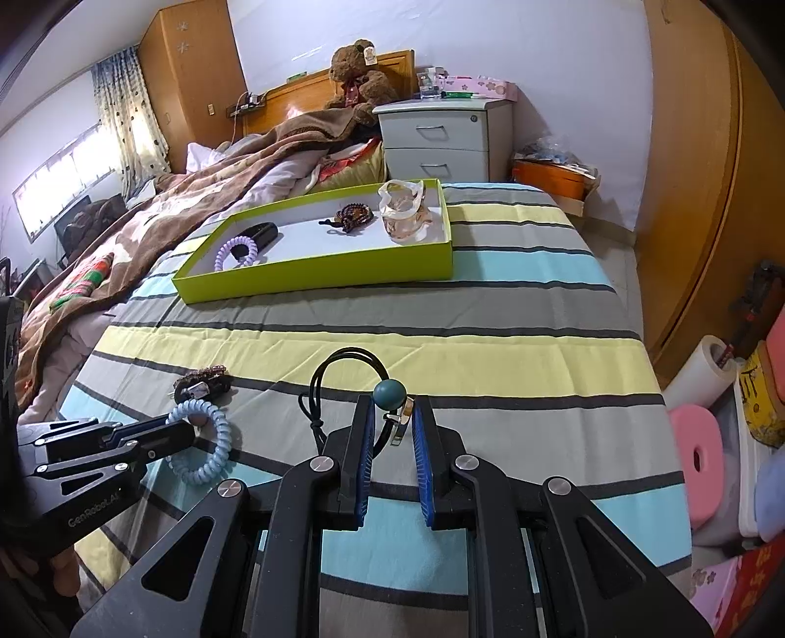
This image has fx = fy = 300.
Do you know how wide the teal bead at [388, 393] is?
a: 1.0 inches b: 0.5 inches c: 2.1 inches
b
